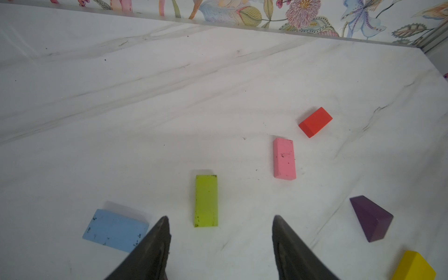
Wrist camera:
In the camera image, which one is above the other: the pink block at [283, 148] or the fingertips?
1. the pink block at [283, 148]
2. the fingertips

1

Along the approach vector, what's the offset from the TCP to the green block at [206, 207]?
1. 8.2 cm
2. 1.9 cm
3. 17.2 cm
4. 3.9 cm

1

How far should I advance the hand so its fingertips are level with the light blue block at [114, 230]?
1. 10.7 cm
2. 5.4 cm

2

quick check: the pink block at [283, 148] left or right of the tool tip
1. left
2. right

2

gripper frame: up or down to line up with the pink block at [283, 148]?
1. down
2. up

1

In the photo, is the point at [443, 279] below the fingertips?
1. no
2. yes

2

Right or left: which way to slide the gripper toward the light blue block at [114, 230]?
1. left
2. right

1

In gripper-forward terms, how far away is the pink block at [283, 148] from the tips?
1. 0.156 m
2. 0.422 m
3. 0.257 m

1

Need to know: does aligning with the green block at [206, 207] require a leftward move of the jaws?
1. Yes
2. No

1

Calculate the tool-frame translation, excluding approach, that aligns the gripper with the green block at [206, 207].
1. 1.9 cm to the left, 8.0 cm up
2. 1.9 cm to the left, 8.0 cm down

2

